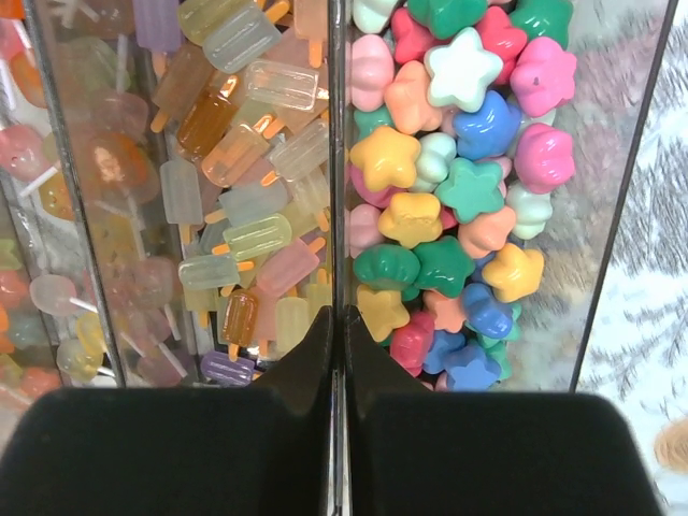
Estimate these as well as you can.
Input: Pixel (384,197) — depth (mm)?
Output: 155 millimetres.
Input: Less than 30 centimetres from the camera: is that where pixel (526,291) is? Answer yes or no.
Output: Yes.
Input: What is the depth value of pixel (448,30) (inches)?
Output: 5.1 inches.
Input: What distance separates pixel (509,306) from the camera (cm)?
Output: 16.5 centimetres.
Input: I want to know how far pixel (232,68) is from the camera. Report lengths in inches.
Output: 6.1 inches.
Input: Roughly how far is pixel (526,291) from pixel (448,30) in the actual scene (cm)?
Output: 9.4 centimetres.
